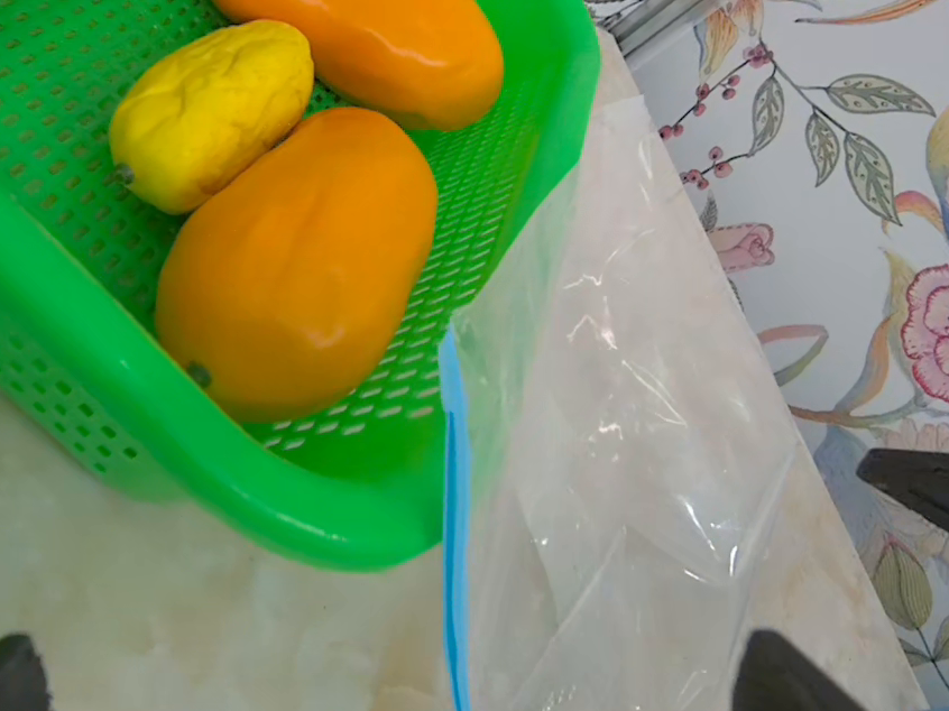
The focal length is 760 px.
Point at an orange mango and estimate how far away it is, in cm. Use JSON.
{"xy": [288, 276], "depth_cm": 20.9}
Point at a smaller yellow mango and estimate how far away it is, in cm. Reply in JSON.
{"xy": [206, 112], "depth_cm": 23.8}
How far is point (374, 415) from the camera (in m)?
0.22
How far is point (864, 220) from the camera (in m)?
0.71
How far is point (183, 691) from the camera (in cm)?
21.1
